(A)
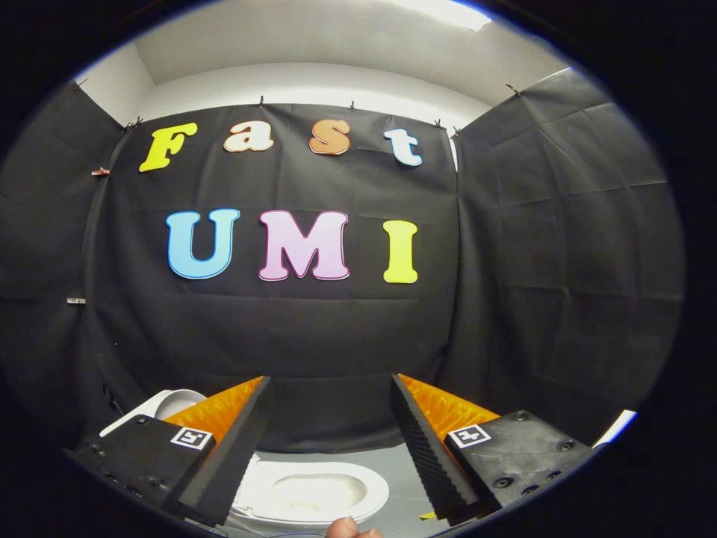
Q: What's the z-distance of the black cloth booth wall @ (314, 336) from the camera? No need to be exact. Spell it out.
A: Eighty-eight centimetres
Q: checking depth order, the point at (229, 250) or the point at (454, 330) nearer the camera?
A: The point at (229, 250)
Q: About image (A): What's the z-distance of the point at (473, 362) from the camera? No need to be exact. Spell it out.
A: Ninety-six centimetres
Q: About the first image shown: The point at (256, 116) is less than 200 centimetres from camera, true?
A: Yes
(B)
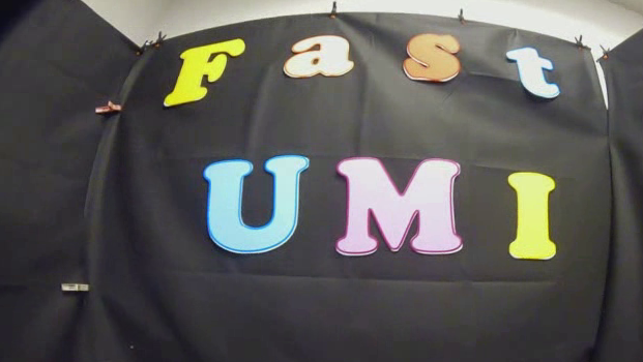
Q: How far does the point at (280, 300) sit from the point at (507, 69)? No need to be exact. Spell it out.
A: One hundred fifteen centimetres
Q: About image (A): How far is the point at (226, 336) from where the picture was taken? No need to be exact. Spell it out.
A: Seventy-eight centimetres
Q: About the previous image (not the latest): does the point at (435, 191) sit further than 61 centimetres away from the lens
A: Yes
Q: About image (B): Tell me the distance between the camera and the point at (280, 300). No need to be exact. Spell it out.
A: Eighty-five centimetres
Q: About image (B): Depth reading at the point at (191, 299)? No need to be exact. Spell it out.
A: Eighty-nine centimetres
